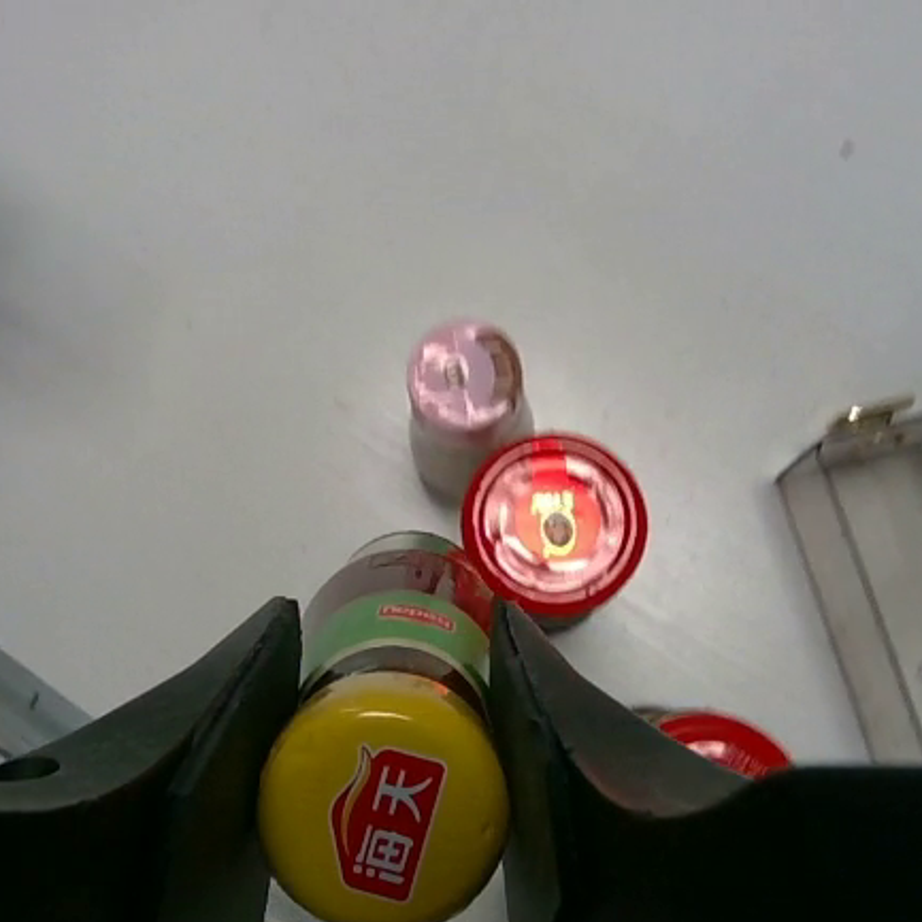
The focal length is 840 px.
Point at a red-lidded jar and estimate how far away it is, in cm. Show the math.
Location: (554, 512)
Opposite edges: (491, 460), (619, 588)
Span in pixels = sqrt((619 - 491)**2 + (588 - 460)**2) = 181 px
Physical span ~ 6.4 cm
Depth = focal length * physical span / span in pixels = 840 * 6.4 / 181 = 29.7 cm
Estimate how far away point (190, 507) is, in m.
0.447
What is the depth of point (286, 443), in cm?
44.9
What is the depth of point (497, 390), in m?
0.334
